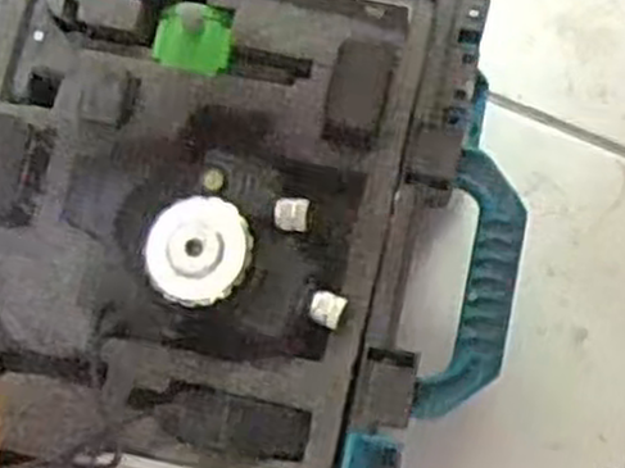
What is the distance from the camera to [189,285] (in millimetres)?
469

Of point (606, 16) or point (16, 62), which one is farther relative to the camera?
point (606, 16)

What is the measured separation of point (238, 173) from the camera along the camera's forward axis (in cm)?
49.8

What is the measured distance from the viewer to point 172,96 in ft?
1.715

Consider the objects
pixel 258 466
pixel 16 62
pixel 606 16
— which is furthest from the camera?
pixel 606 16

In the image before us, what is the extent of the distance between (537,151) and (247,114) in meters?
0.174

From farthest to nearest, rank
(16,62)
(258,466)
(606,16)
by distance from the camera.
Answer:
(606,16), (16,62), (258,466)

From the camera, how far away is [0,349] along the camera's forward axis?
500 mm

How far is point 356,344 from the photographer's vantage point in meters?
0.486

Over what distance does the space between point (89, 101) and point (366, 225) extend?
0.155 metres

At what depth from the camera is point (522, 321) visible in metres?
0.558

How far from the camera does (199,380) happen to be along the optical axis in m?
0.496

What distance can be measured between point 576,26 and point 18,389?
371 millimetres

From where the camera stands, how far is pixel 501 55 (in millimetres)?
594

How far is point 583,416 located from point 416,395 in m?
0.120

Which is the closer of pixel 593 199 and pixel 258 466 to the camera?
pixel 258 466

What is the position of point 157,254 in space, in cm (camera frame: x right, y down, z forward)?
(-7.1, 0.9, 46.9)

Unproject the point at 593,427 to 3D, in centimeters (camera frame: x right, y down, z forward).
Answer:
(15.2, 10.5, 54.4)

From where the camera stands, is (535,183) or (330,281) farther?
(535,183)

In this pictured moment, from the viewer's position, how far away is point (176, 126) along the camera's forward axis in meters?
0.520

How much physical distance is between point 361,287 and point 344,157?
67mm

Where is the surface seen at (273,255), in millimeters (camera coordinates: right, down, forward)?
(-19, 10, 491)

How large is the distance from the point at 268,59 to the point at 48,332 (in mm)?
178
